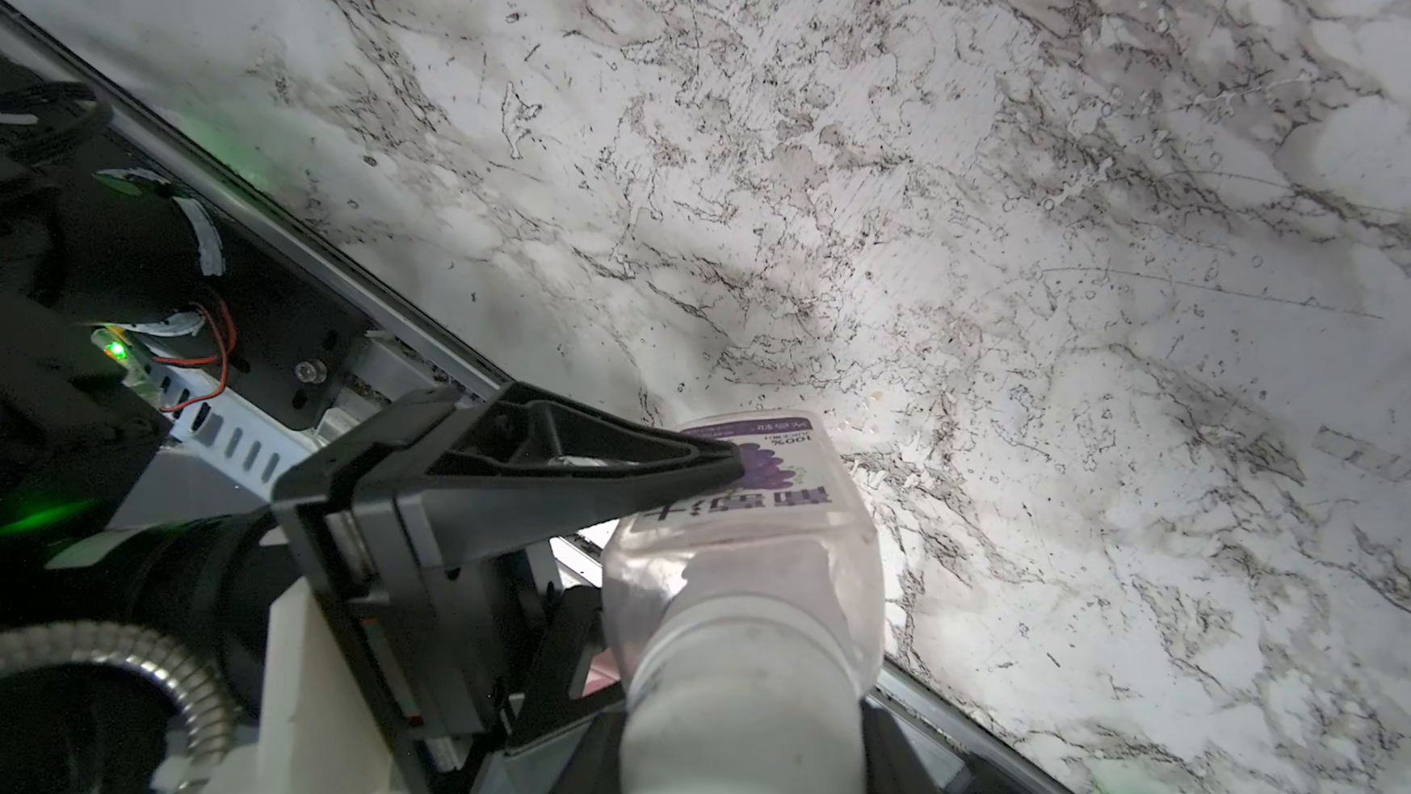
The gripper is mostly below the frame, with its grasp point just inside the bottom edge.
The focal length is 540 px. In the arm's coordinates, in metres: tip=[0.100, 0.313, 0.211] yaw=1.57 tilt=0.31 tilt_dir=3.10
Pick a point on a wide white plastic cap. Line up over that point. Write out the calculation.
Wide white plastic cap: pixel (748, 775)
Going straight down, the gripper lands at: (758, 748)
Offset right in the picture ≈ -0.001 m
Offset up in the picture ≈ 0.009 m (measured parallel to the ground, though from here the point appears below the landing spot)
Picture right, in the arm's axes = (cos(yaw), sin(yaw)) = (cos(1.57), sin(1.57)) = (0.001, 1.000)
Picture up, in the arm's axes = (-sin(yaw), cos(yaw)) = (-1.000, 0.001)
Move = offset right × picture right + offset up × picture up = -0.001 × (0.001, 1.000) + 0.009 × (-1.000, 0.001) = (-0.009, -0.001) m
Goal = tip + move = (0.100, 0.313) + (-0.009, -0.001) = (0.091, 0.312) m
Distance to move = √((-0.009)² + (-0.001)²) = 0.009 m
Lined up before the move (within 0.02 m)? 0.009 < 0.02, so yes
